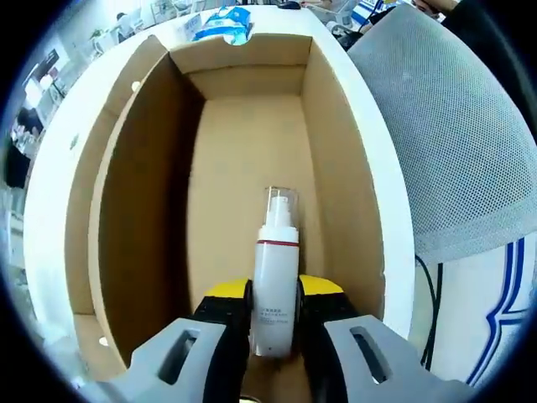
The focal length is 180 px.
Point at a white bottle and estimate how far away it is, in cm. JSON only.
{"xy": [276, 290], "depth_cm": 9.6}
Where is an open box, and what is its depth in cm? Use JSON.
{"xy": [134, 210], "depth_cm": 9.9}
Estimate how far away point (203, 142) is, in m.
0.177
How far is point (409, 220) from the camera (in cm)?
17.4
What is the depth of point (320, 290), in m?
0.086
